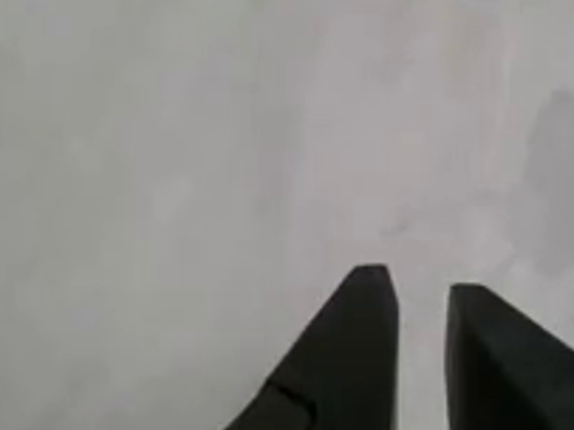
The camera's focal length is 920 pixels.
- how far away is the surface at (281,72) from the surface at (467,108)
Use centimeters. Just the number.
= 3.5
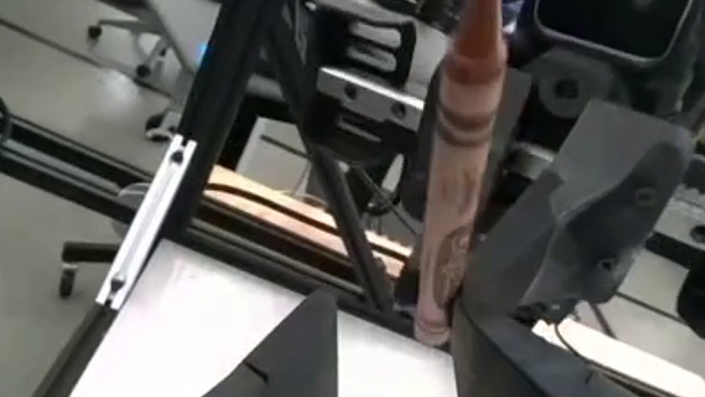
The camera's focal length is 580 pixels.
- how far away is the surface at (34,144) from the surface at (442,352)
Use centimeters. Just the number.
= 45.9
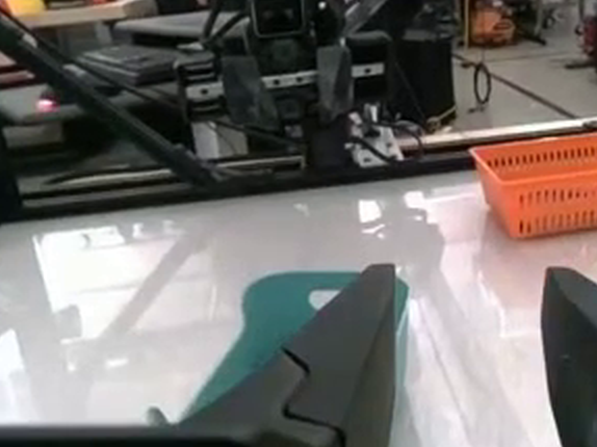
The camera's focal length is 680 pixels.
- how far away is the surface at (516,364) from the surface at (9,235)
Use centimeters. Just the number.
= 46.8
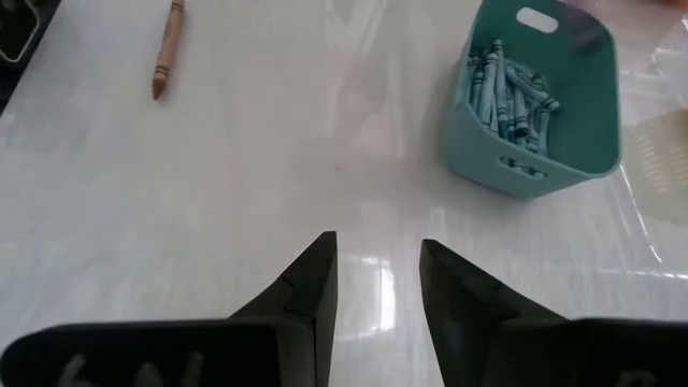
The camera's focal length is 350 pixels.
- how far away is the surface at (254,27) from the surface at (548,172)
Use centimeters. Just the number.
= 24.0
